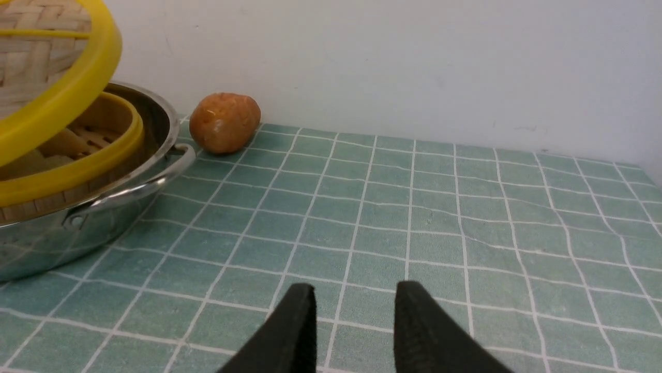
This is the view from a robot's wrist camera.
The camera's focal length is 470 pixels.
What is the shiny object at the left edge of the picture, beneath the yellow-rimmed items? a metal pot or bowl with a handle
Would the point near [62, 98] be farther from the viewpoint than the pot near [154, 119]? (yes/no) no
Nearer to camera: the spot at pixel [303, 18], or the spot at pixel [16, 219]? the spot at pixel [16, 219]
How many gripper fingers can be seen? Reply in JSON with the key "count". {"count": 2}
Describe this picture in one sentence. Two dark gripper fingers point toward a table with a green-and-white checked cover, with a metal container and yellow-rimmed items on the left and a lumpy reddish-brown object near the wall at the back.
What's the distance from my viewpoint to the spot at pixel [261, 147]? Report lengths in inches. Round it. 22 inches
